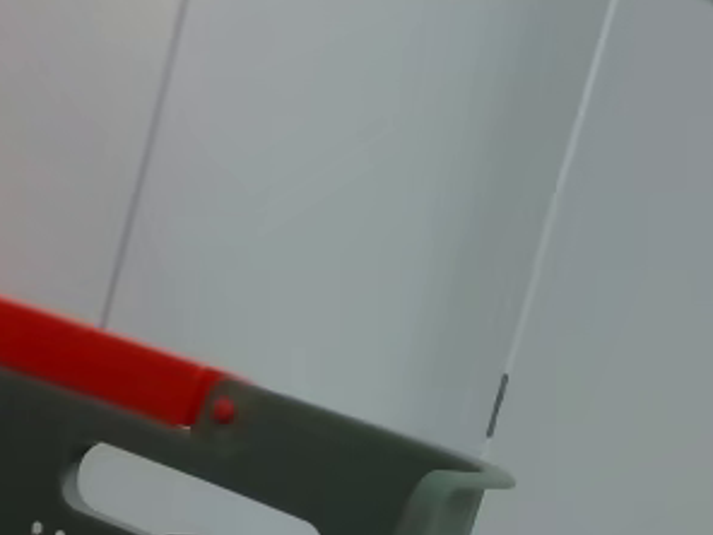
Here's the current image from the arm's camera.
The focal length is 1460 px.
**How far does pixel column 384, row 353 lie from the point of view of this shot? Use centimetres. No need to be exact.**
approximately 83 centimetres

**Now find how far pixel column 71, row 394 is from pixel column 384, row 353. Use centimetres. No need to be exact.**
approximately 32 centimetres

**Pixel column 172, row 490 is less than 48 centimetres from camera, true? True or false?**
false

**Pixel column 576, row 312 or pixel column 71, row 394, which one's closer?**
pixel column 71, row 394

